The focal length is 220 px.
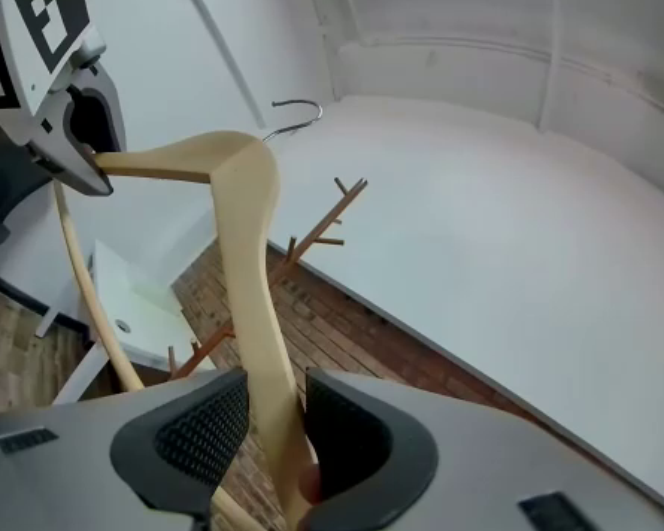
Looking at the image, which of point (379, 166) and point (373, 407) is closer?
point (373, 407)

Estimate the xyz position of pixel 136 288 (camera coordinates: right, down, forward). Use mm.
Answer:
(-908, 122, 817)

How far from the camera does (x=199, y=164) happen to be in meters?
0.119

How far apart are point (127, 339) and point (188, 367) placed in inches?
9.97

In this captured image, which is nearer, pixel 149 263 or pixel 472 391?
pixel 472 391

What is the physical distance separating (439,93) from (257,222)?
6.497ft

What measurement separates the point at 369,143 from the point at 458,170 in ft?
1.893

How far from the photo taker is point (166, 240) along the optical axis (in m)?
1.184

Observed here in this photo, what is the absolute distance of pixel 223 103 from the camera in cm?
110.7

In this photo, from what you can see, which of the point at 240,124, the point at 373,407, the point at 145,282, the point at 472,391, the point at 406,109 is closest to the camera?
the point at 373,407

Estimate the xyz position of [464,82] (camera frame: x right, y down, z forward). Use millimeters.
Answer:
(977, -1221, 1228)

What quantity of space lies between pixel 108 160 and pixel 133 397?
19.4 cm

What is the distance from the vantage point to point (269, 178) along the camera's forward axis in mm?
124

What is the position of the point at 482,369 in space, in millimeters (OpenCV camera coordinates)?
(489, 327, 649)

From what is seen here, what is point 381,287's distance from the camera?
34.11 inches

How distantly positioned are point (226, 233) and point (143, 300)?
111.3 cm

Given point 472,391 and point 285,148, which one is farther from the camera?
point 285,148

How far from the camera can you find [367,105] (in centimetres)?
165.4

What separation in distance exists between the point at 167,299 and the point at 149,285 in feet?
0.396

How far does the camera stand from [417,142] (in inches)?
49.66

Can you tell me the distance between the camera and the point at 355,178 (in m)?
1.208

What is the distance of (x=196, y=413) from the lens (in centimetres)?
6.1

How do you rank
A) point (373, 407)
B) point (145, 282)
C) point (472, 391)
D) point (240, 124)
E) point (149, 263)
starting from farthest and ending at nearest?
point (240, 124) > point (149, 263) > point (145, 282) > point (472, 391) > point (373, 407)
